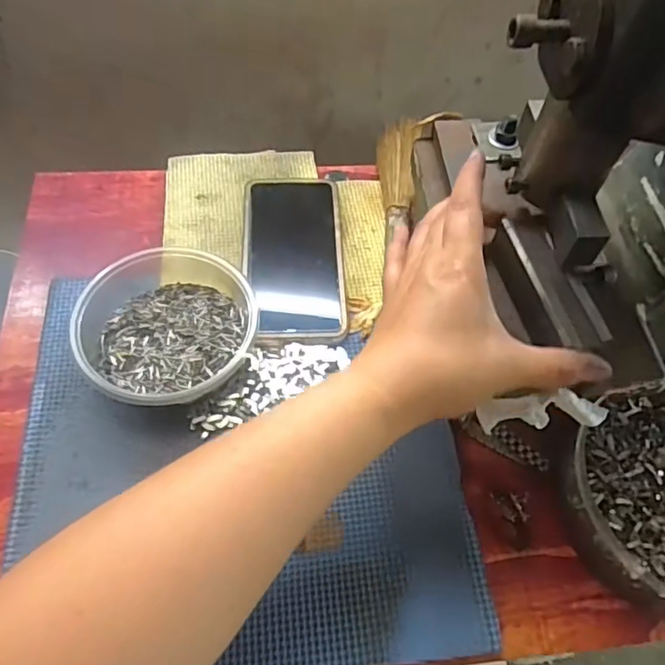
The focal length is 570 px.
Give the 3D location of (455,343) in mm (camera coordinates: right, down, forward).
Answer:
(60, 5, 281)

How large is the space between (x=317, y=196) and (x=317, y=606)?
0.305m

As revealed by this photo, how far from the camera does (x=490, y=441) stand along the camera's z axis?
38.7 centimetres

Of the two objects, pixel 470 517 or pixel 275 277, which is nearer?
pixel 470 517

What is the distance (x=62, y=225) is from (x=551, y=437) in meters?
0.420

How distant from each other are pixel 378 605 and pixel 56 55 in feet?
2.043

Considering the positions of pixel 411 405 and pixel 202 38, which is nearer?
pixel 411 405

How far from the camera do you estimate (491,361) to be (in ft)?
0.928

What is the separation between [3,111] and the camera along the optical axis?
0.688 metres

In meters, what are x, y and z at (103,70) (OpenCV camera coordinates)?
(-0.246, -0.281, 0.614)

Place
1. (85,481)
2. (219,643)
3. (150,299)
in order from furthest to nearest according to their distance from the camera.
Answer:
(150,299)
(85,481)
(219,643)

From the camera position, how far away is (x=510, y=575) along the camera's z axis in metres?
0.348

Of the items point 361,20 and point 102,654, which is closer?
point 102,654

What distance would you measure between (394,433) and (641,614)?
0.659ft

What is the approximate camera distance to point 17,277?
442 mm

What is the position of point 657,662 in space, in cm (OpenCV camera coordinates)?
(58.1, 58.9, 102.0)

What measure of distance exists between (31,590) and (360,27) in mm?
555

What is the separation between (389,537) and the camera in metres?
0.345

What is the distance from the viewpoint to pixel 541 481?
37.7 centimetres

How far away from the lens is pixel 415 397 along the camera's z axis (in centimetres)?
27.6

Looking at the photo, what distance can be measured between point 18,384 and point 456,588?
31.8 centimetres

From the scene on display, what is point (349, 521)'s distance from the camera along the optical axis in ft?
1.136

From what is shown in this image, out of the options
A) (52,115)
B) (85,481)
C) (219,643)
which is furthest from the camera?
(52,115)
